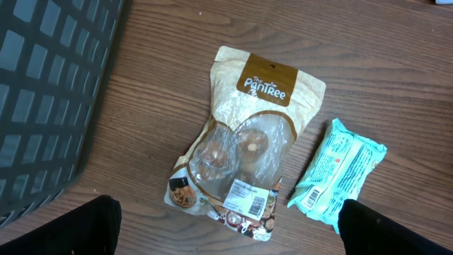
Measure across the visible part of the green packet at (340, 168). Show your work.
True size ≈ 12.1 cm
Edges: (312, 218), (360, 135)
Size in the image = √((360 − 312)² + (218 − 135)²) = 96 px
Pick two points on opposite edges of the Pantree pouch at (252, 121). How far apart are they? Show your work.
True size ≈ 21.6 cm
Edges: (215, 219), (275, 63)
Size in the image = √((275 − 215)² + (219 − 63)²) = 167 px
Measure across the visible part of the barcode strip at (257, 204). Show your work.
True size ≈ 2.4 cm
Edges: (253, 215), (260, 197)
Size in the image = √((260 − 253)² + (215 − 197)²) = 19 px
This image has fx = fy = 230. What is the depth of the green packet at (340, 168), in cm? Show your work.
Distance from the camera = focal length × true size ÷ size in the image = 230 × 12.1 ÷ 96 = 29.0 cm
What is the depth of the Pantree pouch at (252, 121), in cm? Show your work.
Distance from the camera = focal length × true size ÷ size in the image = 230 × 21.6 ÷ 167 = 29.7 cm
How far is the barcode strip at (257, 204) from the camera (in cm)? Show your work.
Distance from the camera = focal length × true size ÷ size in the image = 230 × 2.4 ÷ 19 = 29.1 cm
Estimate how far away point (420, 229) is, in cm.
30.5
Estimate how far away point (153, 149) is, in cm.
31.6
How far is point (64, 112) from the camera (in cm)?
22.6
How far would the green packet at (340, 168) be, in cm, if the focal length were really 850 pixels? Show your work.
Distance from the camera = focal length × true size ÷ size in the image = 850 × 12.1 ÷ 96 = 107.1 cm
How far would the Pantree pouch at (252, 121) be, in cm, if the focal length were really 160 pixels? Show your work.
Distance from the camera = focal length × true size ÷ size in the image = 160 × 21.6 ÷ 167 = 20.7 cm
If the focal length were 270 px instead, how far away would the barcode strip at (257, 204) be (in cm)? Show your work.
Distance from the camera = focal length × true size ÷ size in the image = 270 × 2.4 ÷ 19 = 34.1 cm
